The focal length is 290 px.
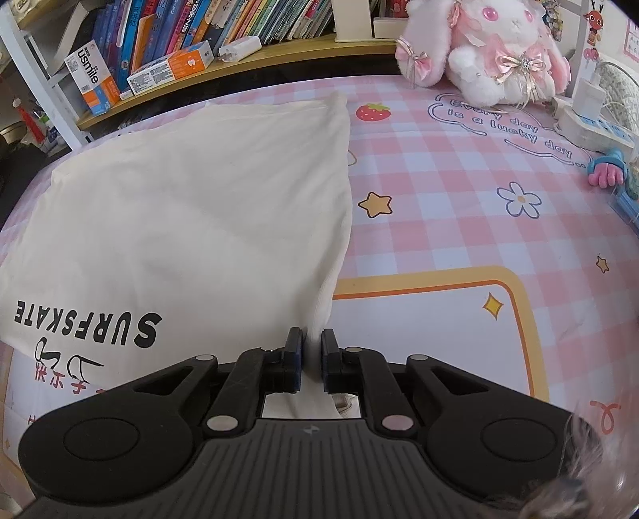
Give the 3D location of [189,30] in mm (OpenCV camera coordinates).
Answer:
(-193, -383, 341)

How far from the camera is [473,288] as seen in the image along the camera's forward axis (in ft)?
0.55

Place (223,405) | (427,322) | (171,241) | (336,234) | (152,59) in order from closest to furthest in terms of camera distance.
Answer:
(223,405) → (427,322) → (336,234) → (171,241) → (152,59)

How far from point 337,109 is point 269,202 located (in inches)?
5.19

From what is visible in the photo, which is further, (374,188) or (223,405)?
(374,188)

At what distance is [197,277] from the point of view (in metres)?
0.19

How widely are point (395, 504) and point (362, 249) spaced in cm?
17.1

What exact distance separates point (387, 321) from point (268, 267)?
0.258ft

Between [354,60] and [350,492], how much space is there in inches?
18.74

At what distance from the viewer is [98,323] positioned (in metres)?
0.18

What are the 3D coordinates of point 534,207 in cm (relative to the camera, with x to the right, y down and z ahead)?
(18.6, -4.8, 19.0)

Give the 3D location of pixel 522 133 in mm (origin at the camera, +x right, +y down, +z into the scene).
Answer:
(234, -144, 238)

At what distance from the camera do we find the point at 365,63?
361 millimetres

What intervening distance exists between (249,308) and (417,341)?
9.9cm

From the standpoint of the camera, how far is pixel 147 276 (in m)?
0.19

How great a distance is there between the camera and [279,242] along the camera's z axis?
0.19 m

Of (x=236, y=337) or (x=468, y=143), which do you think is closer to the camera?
(x=236, y=337)

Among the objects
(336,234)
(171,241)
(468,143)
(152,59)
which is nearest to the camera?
(336,234)

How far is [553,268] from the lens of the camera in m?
0.16

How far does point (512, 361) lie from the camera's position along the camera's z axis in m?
0.14

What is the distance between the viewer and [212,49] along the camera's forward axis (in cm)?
38.0

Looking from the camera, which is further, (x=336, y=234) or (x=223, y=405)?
(x=336, y=234)
